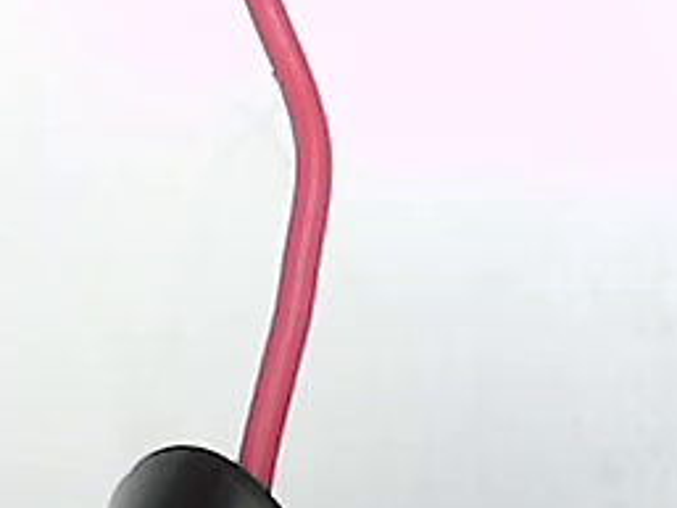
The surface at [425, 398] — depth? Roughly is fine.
I'd say 24 centimetres.
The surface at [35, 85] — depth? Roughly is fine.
I'd say 26 centimetres.
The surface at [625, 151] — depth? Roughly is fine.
I'd say 25 centimetres.
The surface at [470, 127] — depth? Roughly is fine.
I'd say 25 centimetres.
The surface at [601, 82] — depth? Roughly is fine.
I'd say 25 centimetres.
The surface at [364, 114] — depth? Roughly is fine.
I'd say 26 centimetres.
